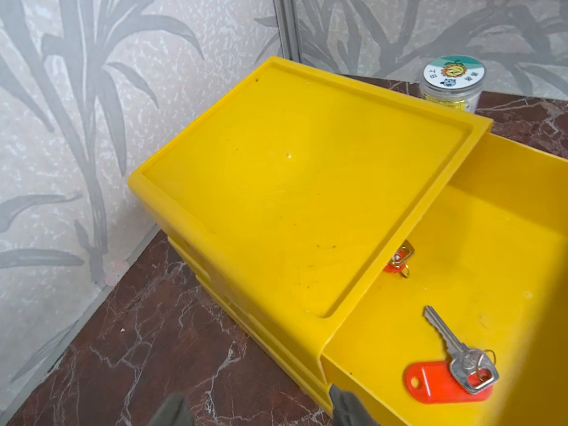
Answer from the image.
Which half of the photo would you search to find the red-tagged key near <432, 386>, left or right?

right

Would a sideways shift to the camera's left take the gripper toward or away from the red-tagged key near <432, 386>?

away from

